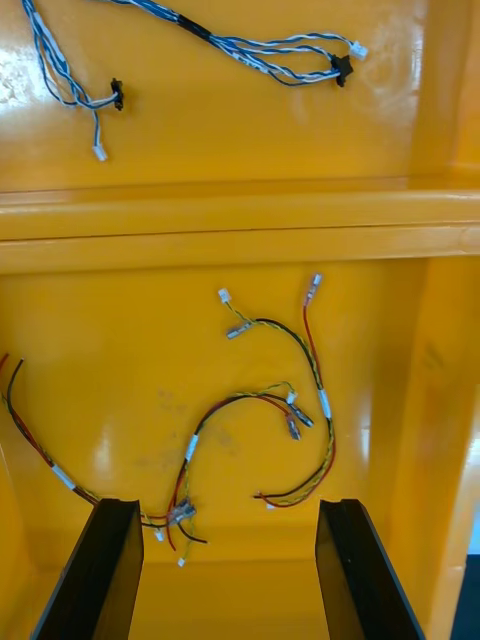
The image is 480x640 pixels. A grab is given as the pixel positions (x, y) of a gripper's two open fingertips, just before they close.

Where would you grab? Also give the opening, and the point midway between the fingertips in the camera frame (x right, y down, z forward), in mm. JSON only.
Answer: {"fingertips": [[93, 70], [122, 134]], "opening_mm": 33, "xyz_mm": [-67, -117, 212]}

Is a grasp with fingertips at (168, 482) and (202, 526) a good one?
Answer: Yes

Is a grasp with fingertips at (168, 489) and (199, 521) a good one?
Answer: Yes

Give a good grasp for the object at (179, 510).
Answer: [[163, 488], [190, 528]]

